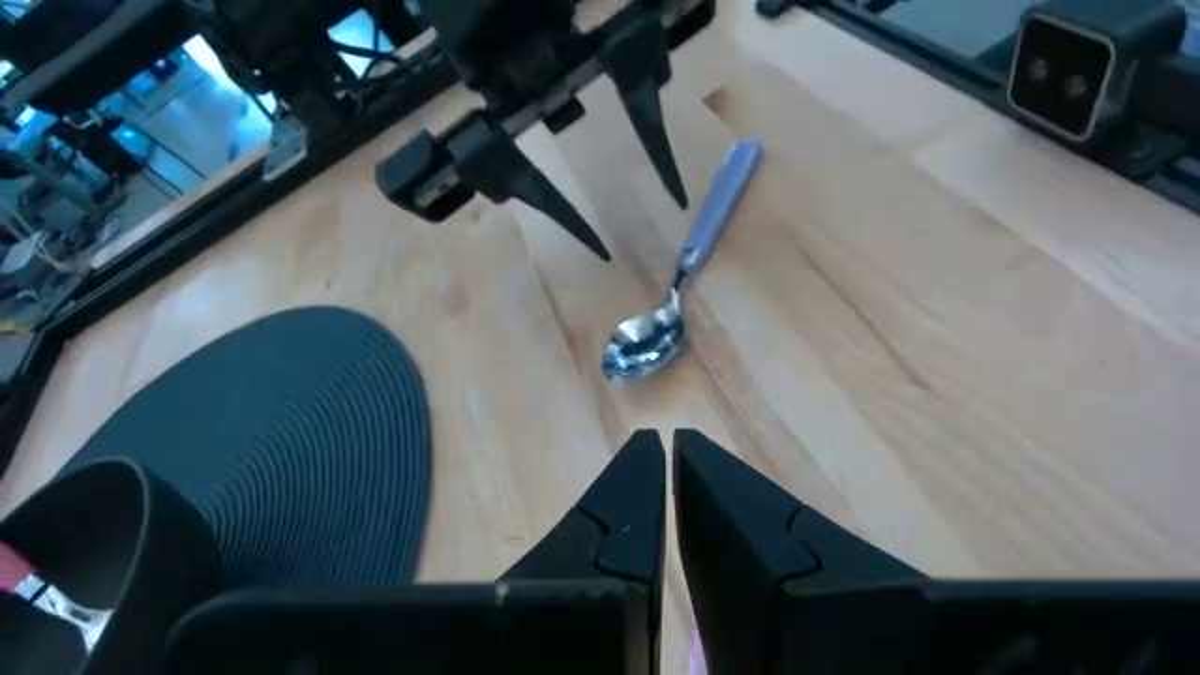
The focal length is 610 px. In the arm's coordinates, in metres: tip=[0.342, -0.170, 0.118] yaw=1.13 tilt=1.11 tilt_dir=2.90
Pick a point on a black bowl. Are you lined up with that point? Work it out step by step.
Black bowl: pixel (115, 540)
Where the gripper would land, going straight down: (780, 630)
Error right in the picture ≈ -0.308 m
Error up in the picture ≈ 0.066 m
Picture right, in the arm's axes = (cos(yaw), sin(yaw)) = (cos(1.13), sin(1.13)) = (0.427, 0.904)
Picture up, in the arm's axes = (-sin(yaw), cos(yaw)) = (-0.904, 0.427)
Move = error right × picture right + error up × picture up = -0.308 × (0.427, 0.904) + 0.066 × (-0.904, 0.427) = (-0.191, -0.250) m
Target = tip + move = (0.342, -0.170) + (-0.191, -0.250) = (0.151, -0.420) m
Distance to move = √((-0.191)² + (-0.250)²) = 0.315 m
Lined up (within 0.02 m)? 0.315 ≥ 0.02, so no
